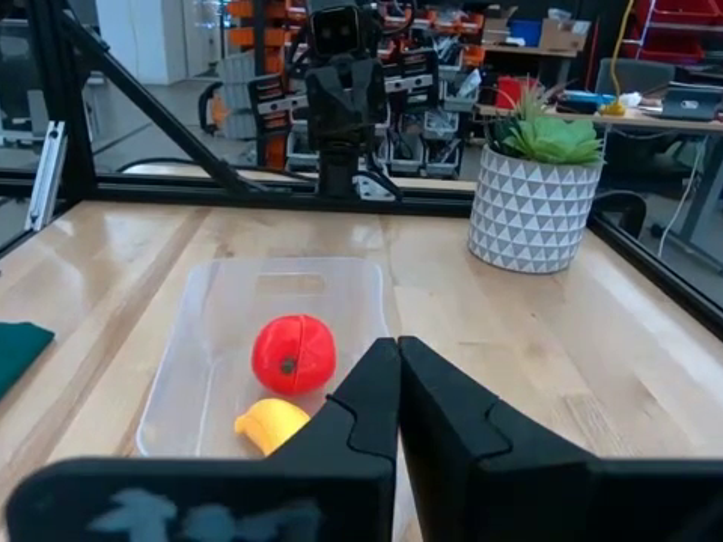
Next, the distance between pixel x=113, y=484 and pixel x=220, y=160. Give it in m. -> approx 0.683 m
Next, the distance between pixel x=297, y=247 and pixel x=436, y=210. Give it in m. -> approx 0.234 m
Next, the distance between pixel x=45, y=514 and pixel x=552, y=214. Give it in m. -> approx 0.555 m
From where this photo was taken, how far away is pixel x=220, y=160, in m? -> I'd estimate 0.671 m.
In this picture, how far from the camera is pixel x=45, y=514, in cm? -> Roughly 3.5 cm from the viewpoint.
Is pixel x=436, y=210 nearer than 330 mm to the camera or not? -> no
